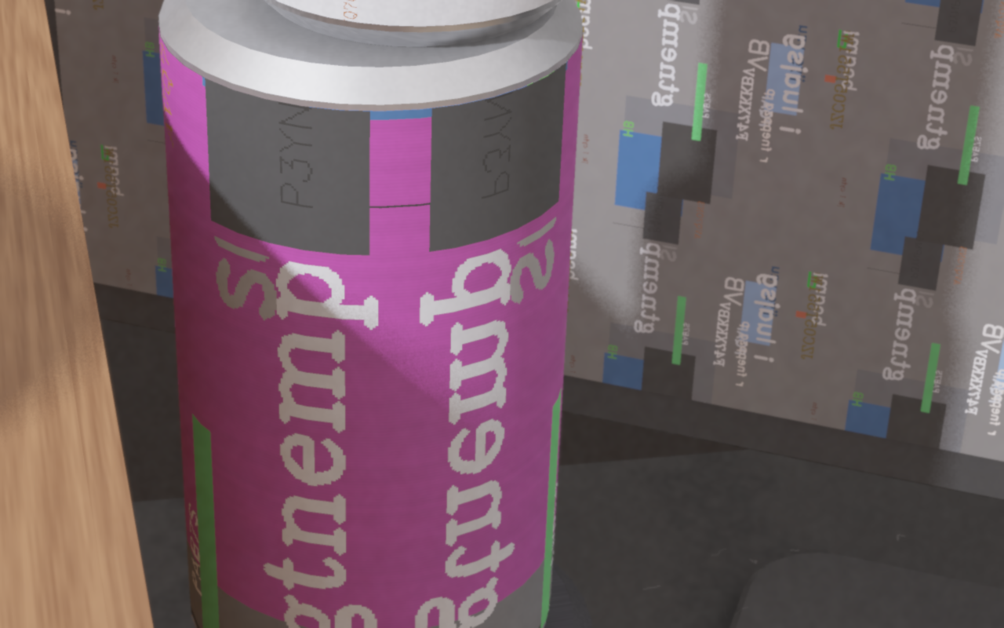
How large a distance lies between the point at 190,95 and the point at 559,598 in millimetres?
131

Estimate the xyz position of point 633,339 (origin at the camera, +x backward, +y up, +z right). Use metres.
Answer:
(-0.512, -0.006, 0.032)

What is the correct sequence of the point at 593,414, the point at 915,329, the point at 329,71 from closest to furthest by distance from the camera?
the point at 329,71 → the point at 915,329 → the point at 593,414

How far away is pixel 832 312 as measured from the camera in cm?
49.1

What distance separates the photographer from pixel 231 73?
0.305 meters

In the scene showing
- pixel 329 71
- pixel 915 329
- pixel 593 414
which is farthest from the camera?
pixel 593 414

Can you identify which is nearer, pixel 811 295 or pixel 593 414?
pixel 811 295

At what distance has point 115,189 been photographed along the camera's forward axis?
537mm

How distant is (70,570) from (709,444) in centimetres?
71.8

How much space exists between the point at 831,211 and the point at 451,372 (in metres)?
0.176

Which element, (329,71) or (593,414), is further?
(593,414)

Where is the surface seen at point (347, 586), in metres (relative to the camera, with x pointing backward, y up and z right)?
(-0.344, -0.045, -0.025)

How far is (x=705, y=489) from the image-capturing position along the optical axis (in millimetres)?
675

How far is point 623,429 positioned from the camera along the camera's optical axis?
0.892 m

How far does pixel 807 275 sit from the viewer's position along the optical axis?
48.9cm

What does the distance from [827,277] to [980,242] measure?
37 mm

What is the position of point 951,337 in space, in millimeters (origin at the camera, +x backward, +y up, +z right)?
(-485, -6, 104)

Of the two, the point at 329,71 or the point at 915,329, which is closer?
the point at 329,71

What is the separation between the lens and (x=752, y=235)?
488 mm

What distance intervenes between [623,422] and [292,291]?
0.718 feet

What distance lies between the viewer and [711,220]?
48.9 centimetres

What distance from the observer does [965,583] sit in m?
0.621

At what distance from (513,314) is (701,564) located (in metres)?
0.327
